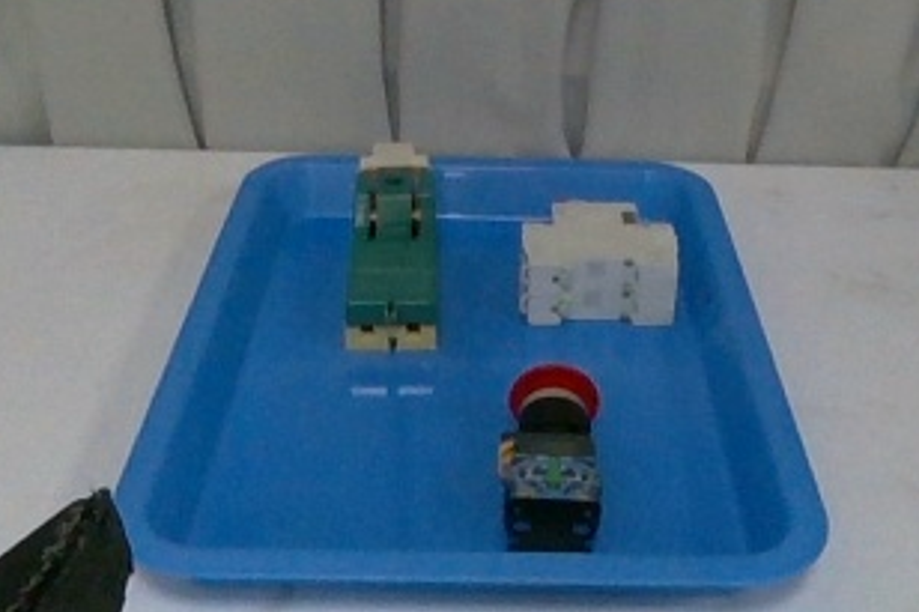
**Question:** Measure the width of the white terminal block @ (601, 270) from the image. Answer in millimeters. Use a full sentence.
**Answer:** The width across the white terminal block @ (601, 270) works out to 73 millimeters.

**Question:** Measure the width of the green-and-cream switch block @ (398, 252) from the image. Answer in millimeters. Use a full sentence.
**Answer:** The width across the green-and-cream switch block @ (398, 252) works out to 41 millimeters.

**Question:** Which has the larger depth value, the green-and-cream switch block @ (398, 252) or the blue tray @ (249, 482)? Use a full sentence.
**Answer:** Seen from the camera, of the green-and-cream switch block @ (398, 252) and the blue tray @ (249, 482) the further one is the green-and-cream switch block.

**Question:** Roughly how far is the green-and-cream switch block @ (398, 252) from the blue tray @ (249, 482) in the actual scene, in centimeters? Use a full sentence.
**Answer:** As the crow flies, the green-and-cream switch block @ (398, 252) to the blue tray @ (249, 482) is 14.7 centimeters.

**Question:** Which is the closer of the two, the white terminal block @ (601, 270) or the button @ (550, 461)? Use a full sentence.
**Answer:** Weighing the white terminal block @ (601, 270) against the button @ (550, 461) for camera distance, the nearer is the button.

